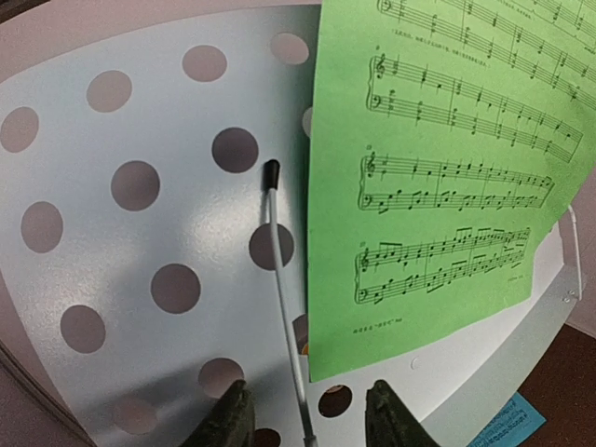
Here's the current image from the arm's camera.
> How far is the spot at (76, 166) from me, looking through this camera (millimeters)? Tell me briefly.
The spot at (76, 166) lies at roughly 98 mm from the camera.
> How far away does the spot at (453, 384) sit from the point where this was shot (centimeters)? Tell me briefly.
The spot at (453, 384) has a depth from the camera of 18.0 cm.
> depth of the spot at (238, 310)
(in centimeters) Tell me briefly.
In camera coordinates, the spot at (238, 310) has a depth of 12.3 cm.
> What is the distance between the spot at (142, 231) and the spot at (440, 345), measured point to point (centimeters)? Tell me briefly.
Measured in 3D, the distance from the spot at (142, 231) to the spot at (440, 345) is 17.4 cm.
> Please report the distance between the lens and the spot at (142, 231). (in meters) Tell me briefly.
From where the picture was taken, the spot at (142, 231) is about 0.108 m away.
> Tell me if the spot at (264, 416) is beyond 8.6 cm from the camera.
yes
